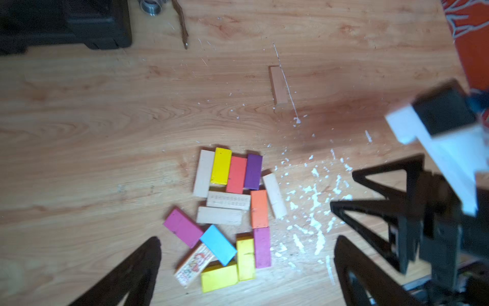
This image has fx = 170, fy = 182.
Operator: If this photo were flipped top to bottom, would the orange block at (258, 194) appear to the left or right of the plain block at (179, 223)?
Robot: right
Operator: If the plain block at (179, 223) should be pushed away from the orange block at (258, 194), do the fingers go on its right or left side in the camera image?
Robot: right
